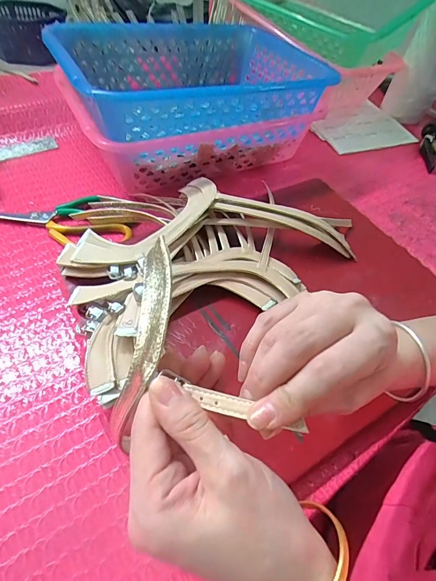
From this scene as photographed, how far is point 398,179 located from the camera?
0.594m

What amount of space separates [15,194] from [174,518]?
1.606 feet

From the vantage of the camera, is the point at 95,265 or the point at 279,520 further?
the point at 95,265

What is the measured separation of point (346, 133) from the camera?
674 mm

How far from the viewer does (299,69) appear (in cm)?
55.3

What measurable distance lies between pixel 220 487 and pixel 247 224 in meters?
0.321

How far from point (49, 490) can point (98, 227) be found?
0.981 ft

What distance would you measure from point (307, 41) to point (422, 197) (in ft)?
1.039

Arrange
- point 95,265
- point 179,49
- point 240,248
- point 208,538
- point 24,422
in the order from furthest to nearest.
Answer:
point 179,49 → point 240,248 → point 95,265 → point 24,422 → point 208,538

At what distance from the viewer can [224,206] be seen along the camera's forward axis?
41.1 centimetres

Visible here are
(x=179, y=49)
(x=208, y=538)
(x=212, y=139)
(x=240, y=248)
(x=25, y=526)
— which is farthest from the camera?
(x=179, y=49)

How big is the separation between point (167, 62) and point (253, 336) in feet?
1.948

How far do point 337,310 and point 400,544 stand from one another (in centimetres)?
25.5

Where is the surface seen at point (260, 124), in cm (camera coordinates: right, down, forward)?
(5.8, -22.5, 48.4)

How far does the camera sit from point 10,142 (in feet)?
1.817

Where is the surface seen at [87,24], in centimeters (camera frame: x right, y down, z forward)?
(-19.2, -39.1, 52.4)

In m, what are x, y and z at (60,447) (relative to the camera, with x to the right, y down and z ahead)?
(-0.131, 0.131, 0.297)

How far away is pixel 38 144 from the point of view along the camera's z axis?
1.856 ft

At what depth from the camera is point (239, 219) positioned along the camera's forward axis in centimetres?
41.4

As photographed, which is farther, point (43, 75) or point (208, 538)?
point (43, 75)

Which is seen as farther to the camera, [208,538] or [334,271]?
[334,271]

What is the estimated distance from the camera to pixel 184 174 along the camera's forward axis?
0.512m

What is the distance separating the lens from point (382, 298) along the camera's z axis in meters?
0.418
